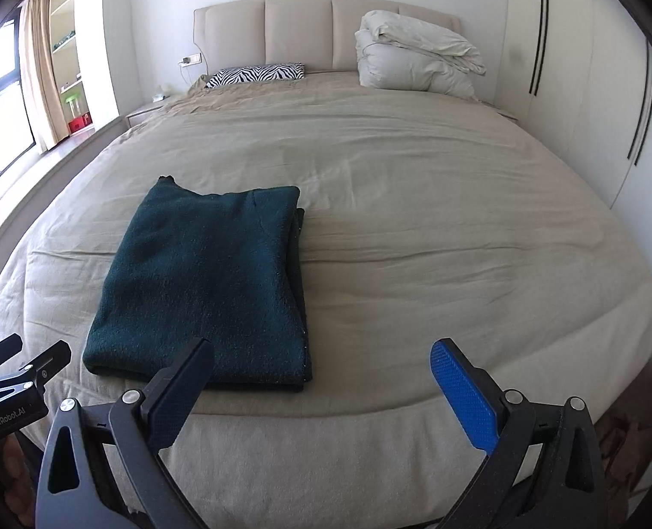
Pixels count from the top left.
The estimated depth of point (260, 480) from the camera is fourteen centimetres.
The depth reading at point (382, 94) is ninety-three centimetres.
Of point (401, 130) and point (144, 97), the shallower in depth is point (401, 130).
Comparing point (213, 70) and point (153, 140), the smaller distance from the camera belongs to point (153, 140).
